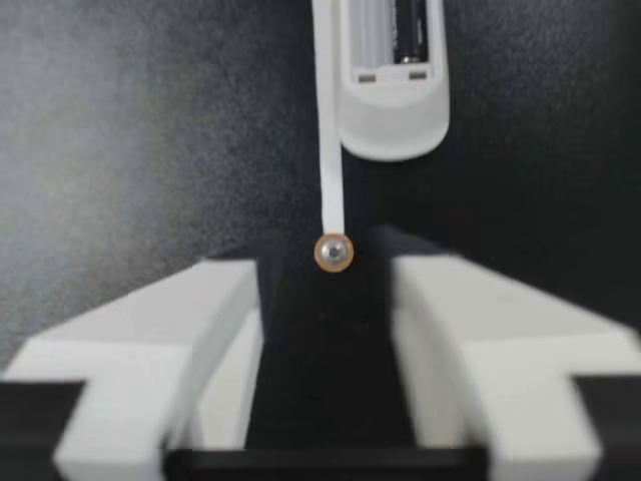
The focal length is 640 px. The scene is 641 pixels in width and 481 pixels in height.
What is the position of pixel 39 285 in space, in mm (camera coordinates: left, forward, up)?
(123, 282, -16)

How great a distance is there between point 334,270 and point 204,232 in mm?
76

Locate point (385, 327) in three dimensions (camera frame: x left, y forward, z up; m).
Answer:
(-0.029, 0.275, -0.033)

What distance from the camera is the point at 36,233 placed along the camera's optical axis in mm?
282

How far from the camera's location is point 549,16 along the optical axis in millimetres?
276

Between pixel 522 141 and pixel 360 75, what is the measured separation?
7.7 centimetres

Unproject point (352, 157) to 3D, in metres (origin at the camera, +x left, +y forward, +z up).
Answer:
(-0.015, 0.277, 0.040)

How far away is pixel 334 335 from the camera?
10.85 inches

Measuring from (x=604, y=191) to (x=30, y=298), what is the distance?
0.25m

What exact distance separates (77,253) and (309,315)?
4.17 inches

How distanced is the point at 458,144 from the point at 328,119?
57mm

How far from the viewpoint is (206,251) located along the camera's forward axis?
278mm

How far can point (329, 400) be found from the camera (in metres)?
0.28

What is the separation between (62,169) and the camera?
0.926ft

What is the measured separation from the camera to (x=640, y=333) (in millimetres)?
270

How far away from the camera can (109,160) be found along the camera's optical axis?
0.924 ft

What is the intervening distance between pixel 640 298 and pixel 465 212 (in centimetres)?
8.2

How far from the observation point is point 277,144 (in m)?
0.28
